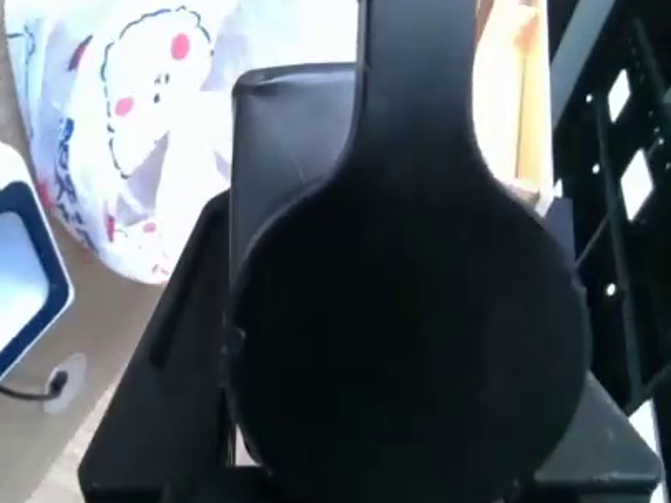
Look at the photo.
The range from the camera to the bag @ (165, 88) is 0.292 m.
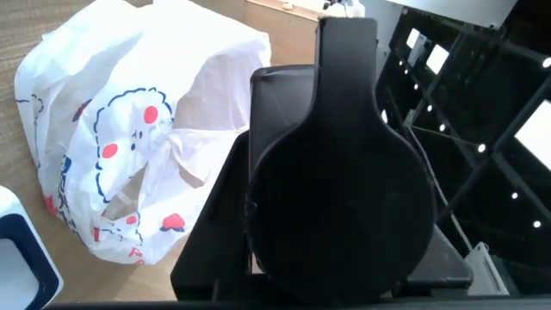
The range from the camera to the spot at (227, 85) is 0.419 m.
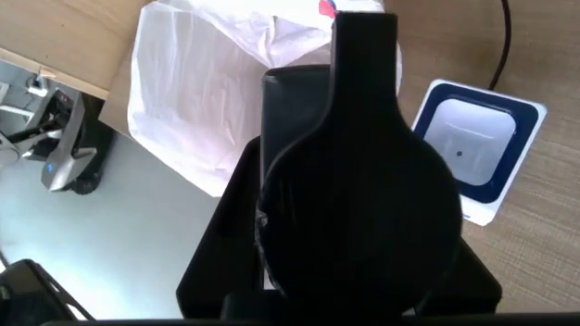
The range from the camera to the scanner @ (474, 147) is 0.273 m.
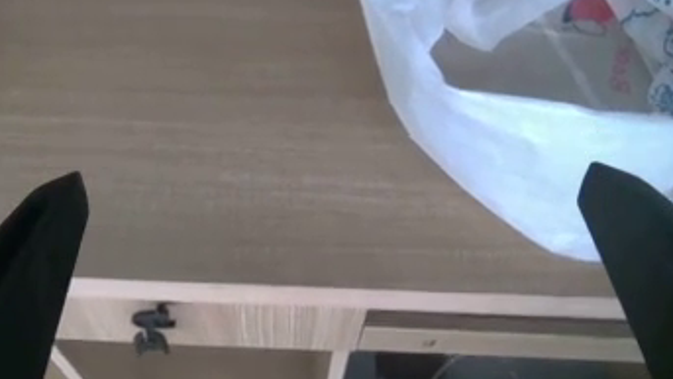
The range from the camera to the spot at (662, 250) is 0.107 m.
